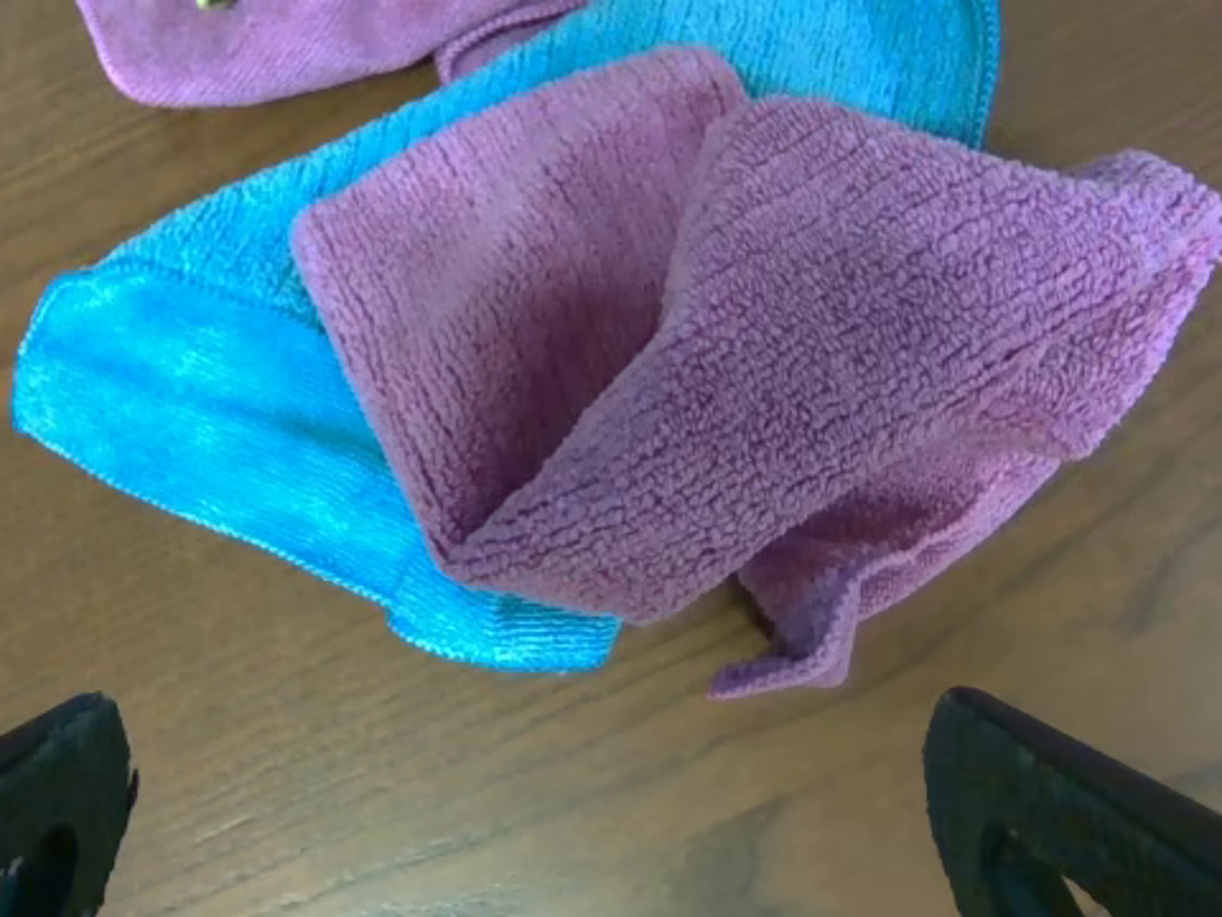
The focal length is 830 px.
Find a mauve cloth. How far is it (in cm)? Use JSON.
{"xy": [739, 352], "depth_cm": 14.8}
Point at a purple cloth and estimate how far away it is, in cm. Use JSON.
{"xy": [253, 52], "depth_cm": 24.8}
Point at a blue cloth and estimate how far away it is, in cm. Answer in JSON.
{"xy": [179, 393], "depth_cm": 24.0}
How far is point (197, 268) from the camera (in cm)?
23.1
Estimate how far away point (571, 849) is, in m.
0.209
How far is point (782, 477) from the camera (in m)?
0.151
